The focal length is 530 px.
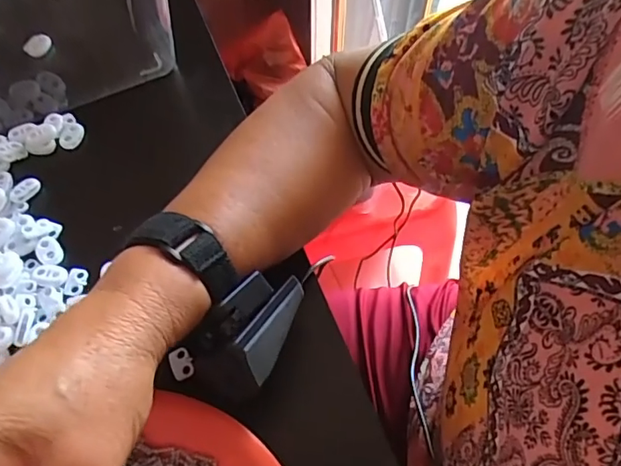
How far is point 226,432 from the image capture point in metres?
0.271

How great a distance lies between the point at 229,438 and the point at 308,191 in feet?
0.457

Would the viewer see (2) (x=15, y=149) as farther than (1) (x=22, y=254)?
Yes

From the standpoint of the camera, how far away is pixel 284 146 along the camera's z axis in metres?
0.301

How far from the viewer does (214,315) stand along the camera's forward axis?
0.255m

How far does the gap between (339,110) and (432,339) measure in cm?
25.0

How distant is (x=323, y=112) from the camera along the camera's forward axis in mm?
313

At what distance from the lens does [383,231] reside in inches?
27.72

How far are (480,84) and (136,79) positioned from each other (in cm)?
28.3

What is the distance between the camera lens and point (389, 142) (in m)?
0.300

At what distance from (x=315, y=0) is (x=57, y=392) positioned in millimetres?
654

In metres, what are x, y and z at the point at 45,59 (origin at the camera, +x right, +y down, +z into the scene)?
(-0.225, -0.147, 0.440)

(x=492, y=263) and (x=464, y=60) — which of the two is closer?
(x=464, y=60)

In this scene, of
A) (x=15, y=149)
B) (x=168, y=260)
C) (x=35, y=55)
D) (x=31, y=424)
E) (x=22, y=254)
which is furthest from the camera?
(x=35, y=55)

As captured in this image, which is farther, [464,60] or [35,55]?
[35,55]

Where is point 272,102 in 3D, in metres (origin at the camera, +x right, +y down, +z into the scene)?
(-0.023, -0.079, 0.318)

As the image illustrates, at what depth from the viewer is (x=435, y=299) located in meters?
0.514

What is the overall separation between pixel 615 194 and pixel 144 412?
0.214 m

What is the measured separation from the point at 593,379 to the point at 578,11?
150mm

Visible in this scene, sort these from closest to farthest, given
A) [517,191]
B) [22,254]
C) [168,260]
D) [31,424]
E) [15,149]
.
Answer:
[31,424], [168,260], [517,191], [22,254], [15,149]

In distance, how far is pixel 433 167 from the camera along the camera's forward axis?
29.7cm

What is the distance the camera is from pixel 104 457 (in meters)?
0.188

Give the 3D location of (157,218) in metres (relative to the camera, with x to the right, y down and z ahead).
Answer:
(-0.078, -0.007, 0.267)
